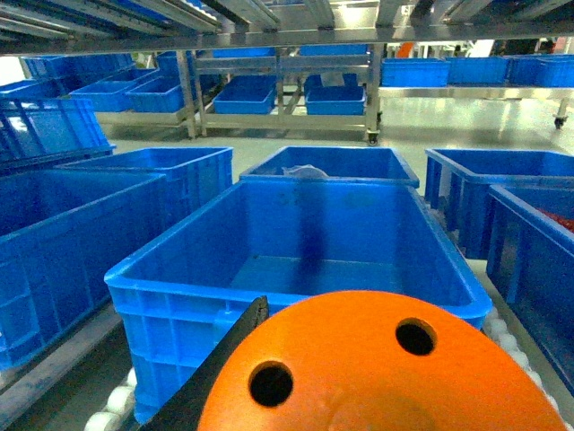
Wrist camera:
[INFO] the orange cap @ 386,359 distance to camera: 6.6 cm
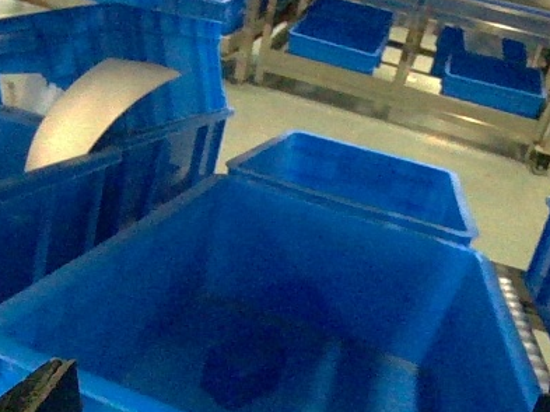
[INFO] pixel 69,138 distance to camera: 63.3 cm
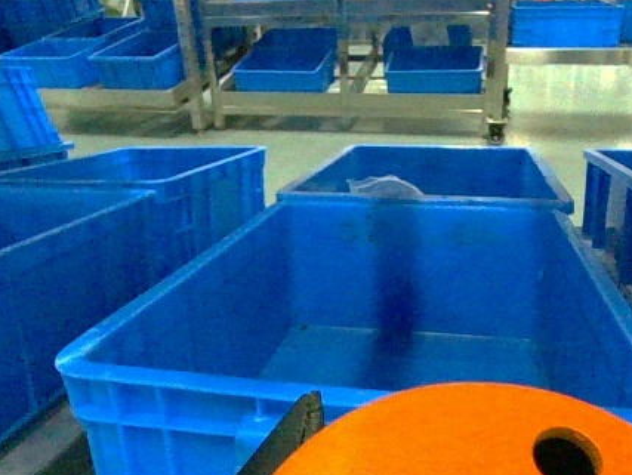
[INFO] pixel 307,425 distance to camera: 10.6 cm
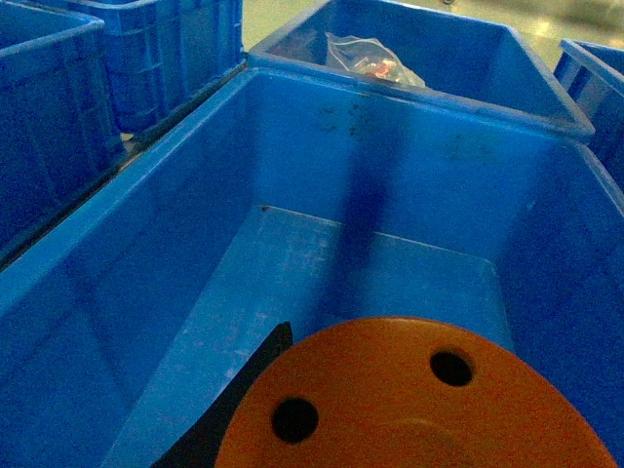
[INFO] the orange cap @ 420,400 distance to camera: 6.5 cm
